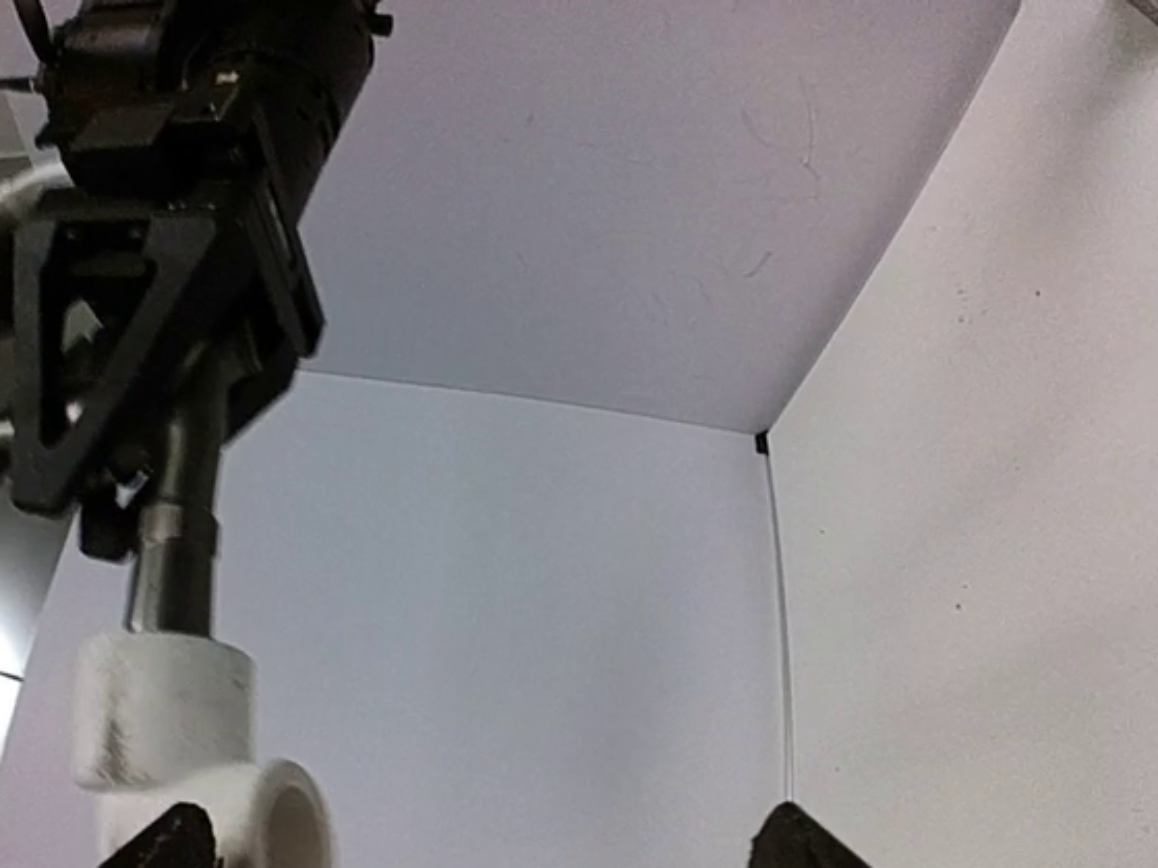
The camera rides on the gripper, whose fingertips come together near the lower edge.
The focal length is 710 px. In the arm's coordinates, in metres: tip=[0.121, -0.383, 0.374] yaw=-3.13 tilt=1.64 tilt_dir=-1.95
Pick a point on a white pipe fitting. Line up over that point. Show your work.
White pipe fitting: at (162, 719)
Where the gripper would land: right of the image
Error right in the image ~ 0.000 m
Error up in the image ~ 0.016 m
Image right, in the arm's axes = (cos(yaw), sin(yaw)) = (cos(-3.13), sin(-3.13)) = (-1.000, -0.012)
Image up, in the arm's axes = (-sin(yaw), cos(yaw)) = (0.012, -1.000)
Move = error right * image right + error up * image up = 0.000 * (-1.000, -0.012) + 0.016 * (0.012, -1.000) = (0.000, -0.016) m
Goal = tip + move = (0.121, -0.383) + (0.000, -0.016) = (0.121, -0.399) m
Distance to move = sqrt(0.000**2 + (-0.016)**2) = 0.016 m
Lined up already (within 0.02 m)? 0.016 < 0.02, so yes
